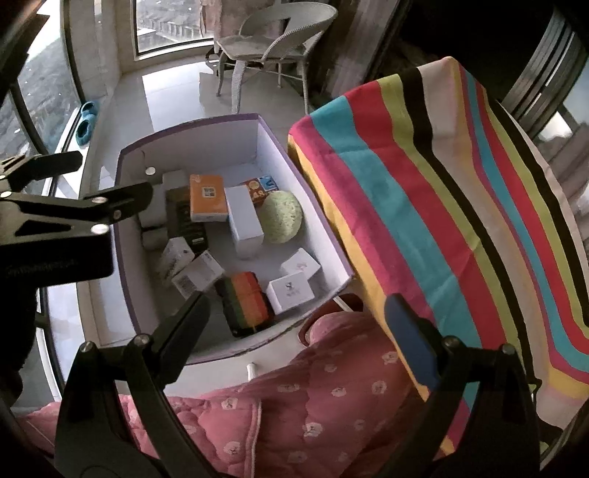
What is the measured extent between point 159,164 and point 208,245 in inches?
7.30

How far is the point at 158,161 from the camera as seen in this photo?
33.4 centimetres

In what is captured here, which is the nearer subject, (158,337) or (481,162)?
(158,337)

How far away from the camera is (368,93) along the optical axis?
318mm

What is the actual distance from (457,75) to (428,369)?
1.651 ft

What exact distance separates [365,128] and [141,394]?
39.1cm

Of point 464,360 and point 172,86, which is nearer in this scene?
point 464,360

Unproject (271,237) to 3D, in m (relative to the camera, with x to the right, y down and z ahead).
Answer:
(-0.035, 0.005, 0.335)

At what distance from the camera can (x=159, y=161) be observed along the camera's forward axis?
0.335 meters

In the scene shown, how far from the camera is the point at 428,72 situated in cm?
28.1

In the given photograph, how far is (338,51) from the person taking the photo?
1090mm

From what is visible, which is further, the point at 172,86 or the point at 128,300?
the point at 172,86

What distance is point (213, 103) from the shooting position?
4.182ft

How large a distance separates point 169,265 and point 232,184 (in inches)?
7.16

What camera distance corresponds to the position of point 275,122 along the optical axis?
125.4 cm

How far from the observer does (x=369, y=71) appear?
92.1 cm

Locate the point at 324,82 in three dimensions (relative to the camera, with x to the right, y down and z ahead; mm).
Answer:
(209, -1074, 1351)

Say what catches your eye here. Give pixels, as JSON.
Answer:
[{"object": "long white box", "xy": [244, 220]}, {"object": "white wicker chair", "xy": [272, 33]}, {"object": "pink quilt", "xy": [294, 411]}, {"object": "rainbow-striped block", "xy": [248, 300]}, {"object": "green round sponge", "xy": [281, 217]}, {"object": "orange box", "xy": [207, 196]}]
